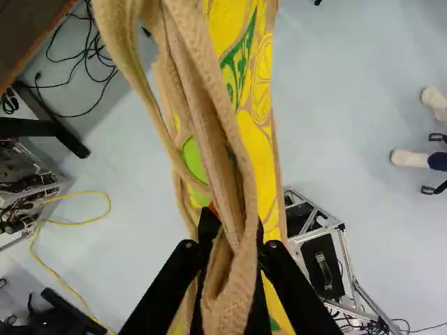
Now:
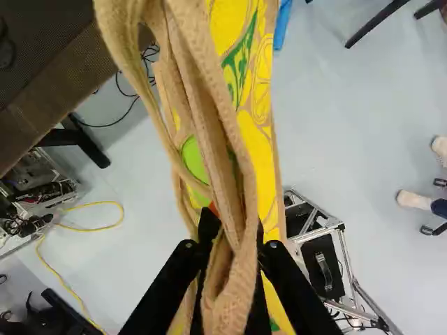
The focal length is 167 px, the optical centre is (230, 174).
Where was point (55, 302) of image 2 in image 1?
[56, 302]
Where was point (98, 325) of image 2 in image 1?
[100, 322]
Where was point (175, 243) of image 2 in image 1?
[166, 229]
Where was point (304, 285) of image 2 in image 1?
on the gripper
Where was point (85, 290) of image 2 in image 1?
[83, 286]
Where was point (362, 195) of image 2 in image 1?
[352, 158]
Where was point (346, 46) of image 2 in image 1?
[316, 2]
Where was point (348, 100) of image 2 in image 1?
[326, 58]
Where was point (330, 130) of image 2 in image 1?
[310, 92]
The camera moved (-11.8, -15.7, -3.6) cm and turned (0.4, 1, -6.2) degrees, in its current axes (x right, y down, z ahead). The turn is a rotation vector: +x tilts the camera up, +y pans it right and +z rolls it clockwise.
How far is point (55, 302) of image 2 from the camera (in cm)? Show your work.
In image 1: (56, 302)
Lens distortion: too large to triangulate
Estimated depth ≈ 125.2 cm
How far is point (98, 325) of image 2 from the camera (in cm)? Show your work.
In image 1: (100, 322)
Lens distortion: too large to triangulate
Estimated depth ≈ 134.6 cm
